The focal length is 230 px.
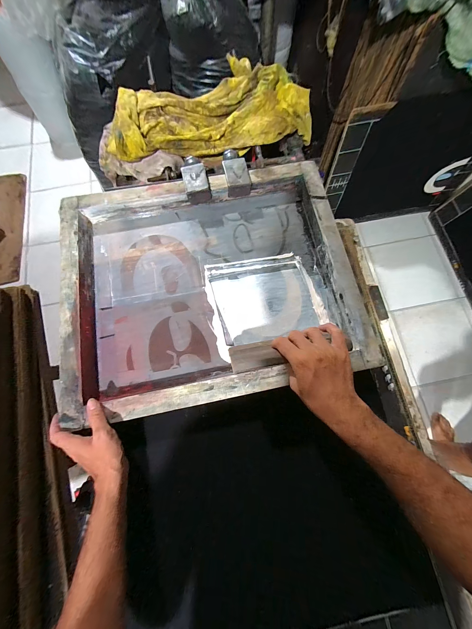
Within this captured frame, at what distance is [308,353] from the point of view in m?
0.31

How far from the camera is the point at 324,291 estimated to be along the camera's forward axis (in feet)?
1.60

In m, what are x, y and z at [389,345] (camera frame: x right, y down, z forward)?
(0.319, 0.064, 0.468)

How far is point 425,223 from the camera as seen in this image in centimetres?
131.6

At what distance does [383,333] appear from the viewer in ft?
1.56

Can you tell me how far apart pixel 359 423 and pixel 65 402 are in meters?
0.46

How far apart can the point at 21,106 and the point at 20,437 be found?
2264 mm

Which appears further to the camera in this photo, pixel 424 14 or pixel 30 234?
pixel 30 234

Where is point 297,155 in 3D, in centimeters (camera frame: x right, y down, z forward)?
(16.5, -42.9, 60.6)

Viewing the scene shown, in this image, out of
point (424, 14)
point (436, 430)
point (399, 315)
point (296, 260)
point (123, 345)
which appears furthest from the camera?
point (399, 315)

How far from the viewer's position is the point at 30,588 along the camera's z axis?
0.43 meters

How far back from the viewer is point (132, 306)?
0.47m

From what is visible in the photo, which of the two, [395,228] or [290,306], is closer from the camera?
[290,306]

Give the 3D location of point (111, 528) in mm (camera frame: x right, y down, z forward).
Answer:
(-170, 293, 308)

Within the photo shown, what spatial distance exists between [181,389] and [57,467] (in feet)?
1.46

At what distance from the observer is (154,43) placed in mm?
797

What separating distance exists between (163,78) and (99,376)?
111.6 cm

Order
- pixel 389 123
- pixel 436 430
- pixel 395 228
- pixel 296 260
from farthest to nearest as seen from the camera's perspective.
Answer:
pixel 395 228
pixel 436 430
pixel 389 123
pixel 296 260

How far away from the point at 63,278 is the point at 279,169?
517mm

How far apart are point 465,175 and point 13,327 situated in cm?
189.6

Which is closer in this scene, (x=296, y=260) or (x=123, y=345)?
(x=123, y=345)

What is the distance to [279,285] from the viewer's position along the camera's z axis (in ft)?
1.59

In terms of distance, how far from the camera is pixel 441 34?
0.66m
